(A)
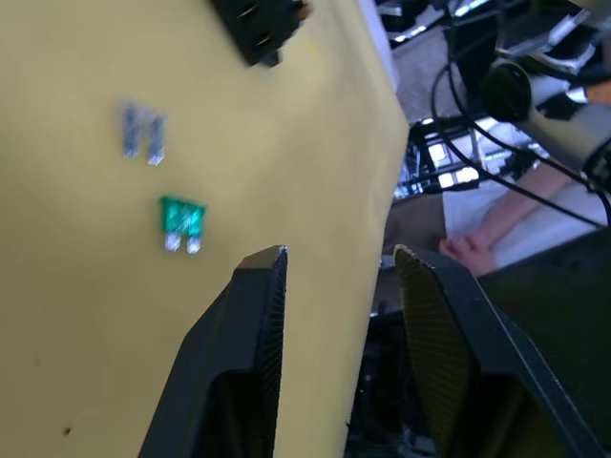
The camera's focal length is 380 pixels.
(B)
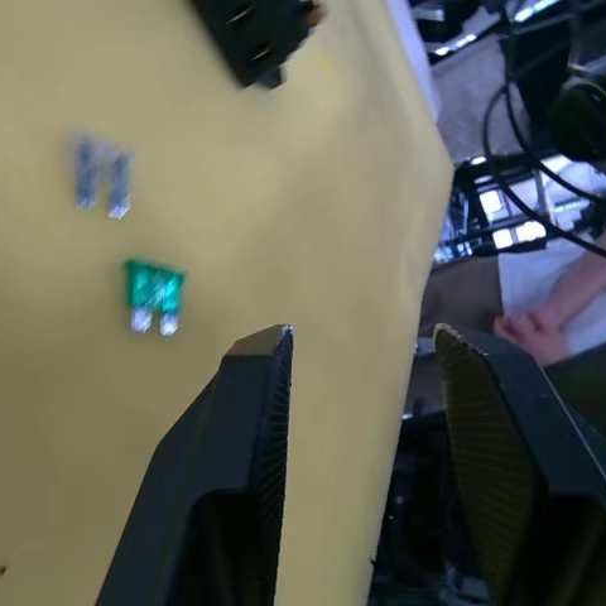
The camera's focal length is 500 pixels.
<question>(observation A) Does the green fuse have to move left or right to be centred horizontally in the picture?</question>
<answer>right</answer>
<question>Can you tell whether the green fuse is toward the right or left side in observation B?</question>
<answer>left</answer>
